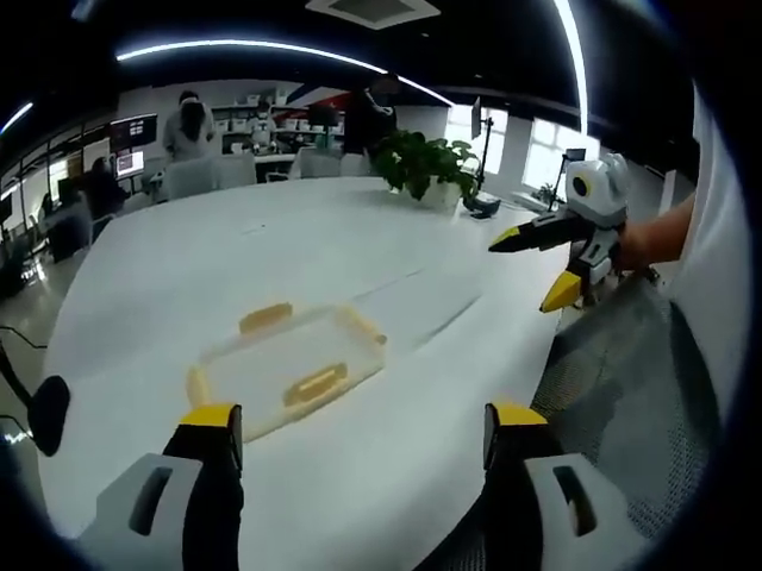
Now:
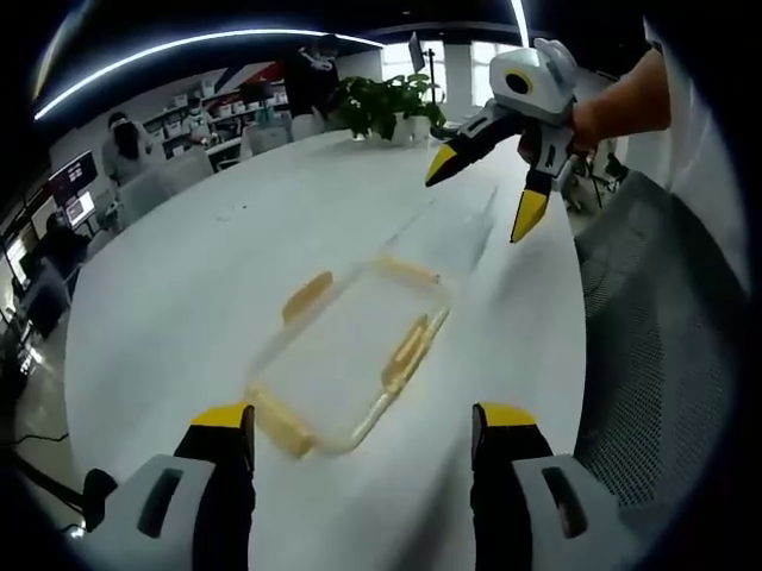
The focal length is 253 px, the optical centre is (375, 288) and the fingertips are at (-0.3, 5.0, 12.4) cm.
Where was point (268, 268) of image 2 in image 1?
[255, 285]
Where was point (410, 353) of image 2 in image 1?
[317, 388]
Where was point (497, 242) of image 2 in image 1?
[463, 323]
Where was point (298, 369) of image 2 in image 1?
[234, 371]
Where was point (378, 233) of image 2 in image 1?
[361, 285]
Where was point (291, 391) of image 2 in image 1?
[222, 385]
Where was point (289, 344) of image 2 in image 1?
[238, 351]
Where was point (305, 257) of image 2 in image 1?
[294, 286]
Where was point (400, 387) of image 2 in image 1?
[302, 413]
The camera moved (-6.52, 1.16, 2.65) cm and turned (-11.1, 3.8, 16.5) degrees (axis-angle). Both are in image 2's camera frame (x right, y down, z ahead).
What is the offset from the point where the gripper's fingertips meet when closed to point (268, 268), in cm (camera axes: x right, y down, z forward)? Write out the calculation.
Match in image 1: (255, 285)
Lens distortion: too large to triangulate
Depth by eye ~ 29.1 cm
Right of the camera ~ -13.1 cm
Down from the camera ~ -2.5 cm
From the fingertips = (right, down, depth) - fingertips = (-13.1, -2.5, 29.1) - (-0.3, 5.0, 12.4) = (-12.8, -7.5, 16.7) cm
Between the fingers? no
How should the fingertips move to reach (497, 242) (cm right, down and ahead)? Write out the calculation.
Match in image 1: (463, 323)
Lens distortion: too large to triangulate
Depth by eye ~ 30.3 cm
Right of the camera ~ 16.1 cm
Down from the camera ~ -6.1 cm
From the fingertips = (right, down, depth) - fingertips = (16.1, -6.1, 30.3) - (-0.3, 5.0, 12.4) = (16.4, -11.1, 17.9) cm
Between the fingers? no
